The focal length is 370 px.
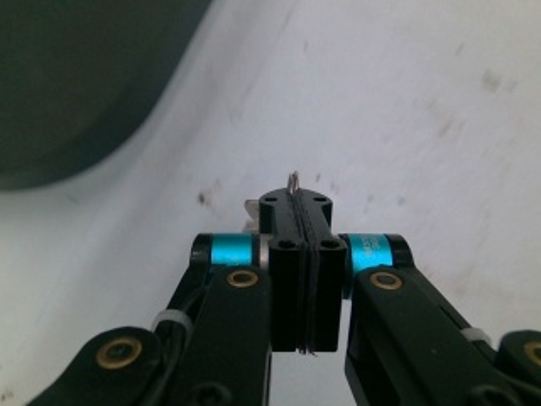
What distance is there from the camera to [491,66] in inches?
7.12

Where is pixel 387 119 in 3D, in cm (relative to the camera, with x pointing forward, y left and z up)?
(17.3, -5.5, 3.9)

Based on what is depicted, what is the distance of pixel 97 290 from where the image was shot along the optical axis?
153 millimetres

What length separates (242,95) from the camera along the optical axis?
0.170 metres

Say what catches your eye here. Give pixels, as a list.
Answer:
- thin metal ring [293,180]

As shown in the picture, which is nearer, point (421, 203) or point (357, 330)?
point (357, 330)

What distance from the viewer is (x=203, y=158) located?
165 millimetres

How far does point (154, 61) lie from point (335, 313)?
0.393 ft

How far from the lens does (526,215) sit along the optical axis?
0.564 ft

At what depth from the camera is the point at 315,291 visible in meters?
0.082

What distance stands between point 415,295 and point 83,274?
138 mm

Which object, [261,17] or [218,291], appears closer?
[218,291]

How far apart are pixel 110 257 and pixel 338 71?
134 mm

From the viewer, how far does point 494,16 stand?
0.607 ft

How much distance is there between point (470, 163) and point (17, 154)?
20.5 centimetres

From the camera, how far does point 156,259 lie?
157 millimetres

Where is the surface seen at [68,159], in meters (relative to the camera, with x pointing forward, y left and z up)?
(0.144, 0.081, 0.017)

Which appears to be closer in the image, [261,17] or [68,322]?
[68,322]
